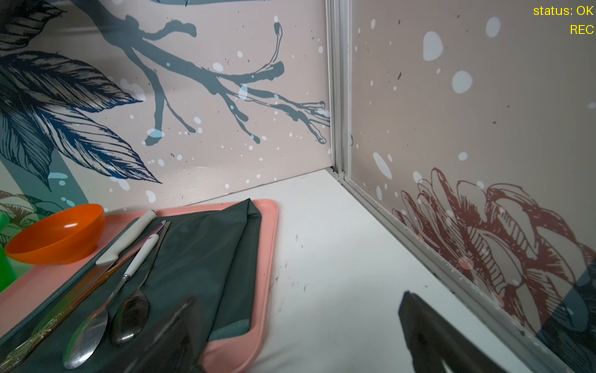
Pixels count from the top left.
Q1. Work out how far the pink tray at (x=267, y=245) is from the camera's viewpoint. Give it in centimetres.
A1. Approximately 32.4 centimeters

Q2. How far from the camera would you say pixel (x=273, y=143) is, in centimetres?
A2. Approximately 53.1 centimeters

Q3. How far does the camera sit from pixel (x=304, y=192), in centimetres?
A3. Approximately 45.2 centimeters

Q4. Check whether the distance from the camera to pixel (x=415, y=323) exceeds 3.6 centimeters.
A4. Yep

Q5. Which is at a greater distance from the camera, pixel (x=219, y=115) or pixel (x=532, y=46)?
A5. Pixel (x=219, y=115)

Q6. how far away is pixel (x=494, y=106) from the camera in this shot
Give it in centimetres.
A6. Approximately 22.2 centimeters

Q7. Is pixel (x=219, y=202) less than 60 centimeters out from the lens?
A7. Yep

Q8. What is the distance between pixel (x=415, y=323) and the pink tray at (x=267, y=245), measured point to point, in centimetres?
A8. Approximately 26.2 centimeters

